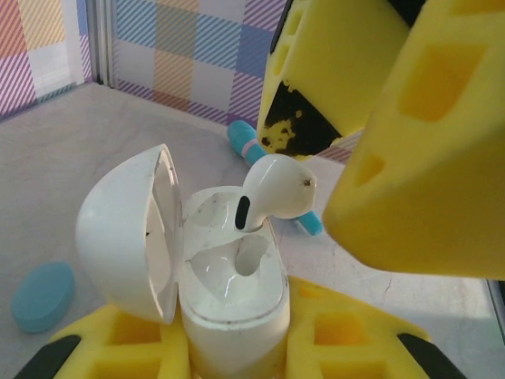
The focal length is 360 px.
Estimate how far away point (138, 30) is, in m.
0.713
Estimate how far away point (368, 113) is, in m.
0.109
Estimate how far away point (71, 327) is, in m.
0.064
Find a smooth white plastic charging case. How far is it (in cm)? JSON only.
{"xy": [146, 254], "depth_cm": 5.5}
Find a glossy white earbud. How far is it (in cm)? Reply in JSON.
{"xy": [279, 186], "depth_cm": 7.5}
